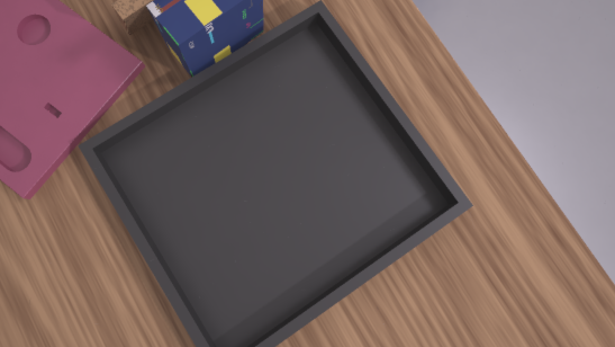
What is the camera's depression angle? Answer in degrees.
79°
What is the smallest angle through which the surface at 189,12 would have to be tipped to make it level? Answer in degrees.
0°
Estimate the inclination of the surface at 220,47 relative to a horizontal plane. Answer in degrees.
90°
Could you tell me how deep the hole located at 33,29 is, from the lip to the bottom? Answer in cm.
0.7 cm
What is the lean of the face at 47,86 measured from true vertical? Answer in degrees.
90°
